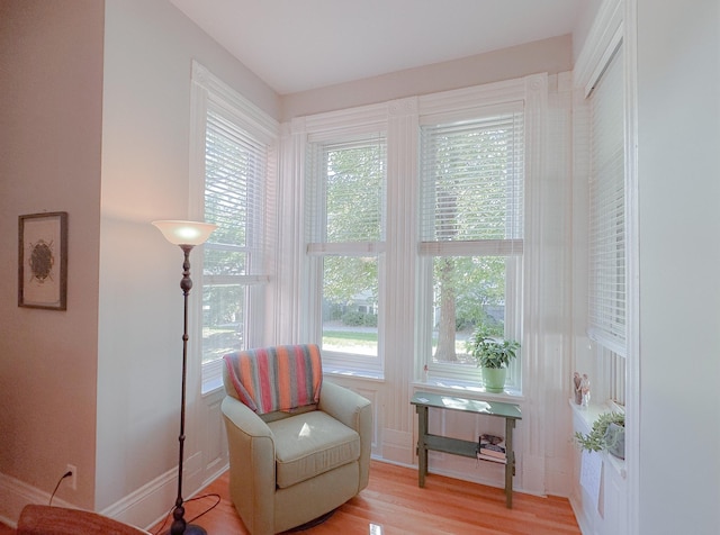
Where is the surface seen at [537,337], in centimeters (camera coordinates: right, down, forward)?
(118, 47, 224)

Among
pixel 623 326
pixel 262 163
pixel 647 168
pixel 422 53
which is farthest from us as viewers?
pixel 262 163

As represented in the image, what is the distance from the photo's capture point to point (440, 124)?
258 cm

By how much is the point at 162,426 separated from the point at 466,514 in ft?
6.19

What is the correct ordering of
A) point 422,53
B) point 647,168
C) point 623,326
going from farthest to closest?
point 422,53 > point 623,326 > point 647,168

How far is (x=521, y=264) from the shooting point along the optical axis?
234 cm

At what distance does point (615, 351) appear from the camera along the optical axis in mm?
1604

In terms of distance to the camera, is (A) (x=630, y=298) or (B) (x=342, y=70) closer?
(A) (x=630, y=298)

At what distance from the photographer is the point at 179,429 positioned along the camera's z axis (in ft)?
6.93

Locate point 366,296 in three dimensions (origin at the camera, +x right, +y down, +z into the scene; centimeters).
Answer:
(5, 24, 285)

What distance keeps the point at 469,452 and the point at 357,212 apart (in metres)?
1.95

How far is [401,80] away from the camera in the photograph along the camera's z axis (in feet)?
8.70

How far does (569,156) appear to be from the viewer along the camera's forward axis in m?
2.22

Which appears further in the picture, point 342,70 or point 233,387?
point 342,70

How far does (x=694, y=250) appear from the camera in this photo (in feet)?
2.73

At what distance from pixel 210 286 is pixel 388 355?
1423 millimetres

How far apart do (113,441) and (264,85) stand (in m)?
2.73

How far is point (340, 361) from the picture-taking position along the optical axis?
2920 mm

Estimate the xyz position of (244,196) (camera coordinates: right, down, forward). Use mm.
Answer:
(-947, -587, 2762)

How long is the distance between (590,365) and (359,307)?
5.43 ft

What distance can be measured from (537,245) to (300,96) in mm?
2316

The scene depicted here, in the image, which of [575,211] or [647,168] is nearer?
[647,168]

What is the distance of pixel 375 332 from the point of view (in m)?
2.82
